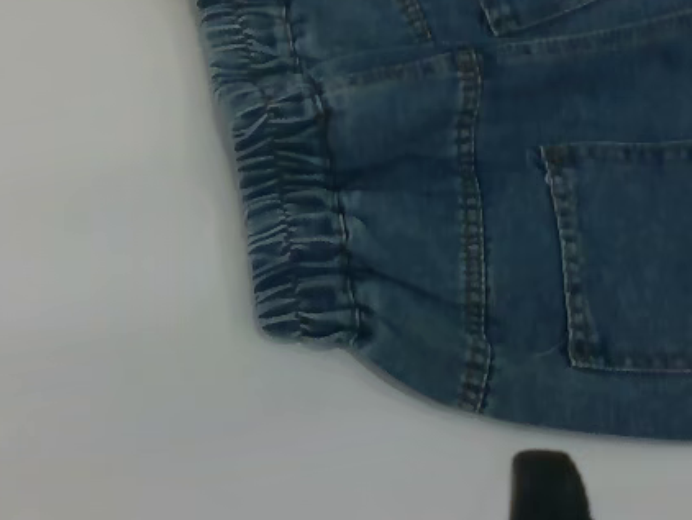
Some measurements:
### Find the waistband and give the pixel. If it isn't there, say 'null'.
x=274, y=176

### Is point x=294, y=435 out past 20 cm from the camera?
yes

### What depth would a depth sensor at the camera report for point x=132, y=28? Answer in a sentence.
The scene depth at point x=132, y=28 is 49.7 cm.

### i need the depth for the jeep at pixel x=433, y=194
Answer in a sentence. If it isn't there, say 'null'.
null

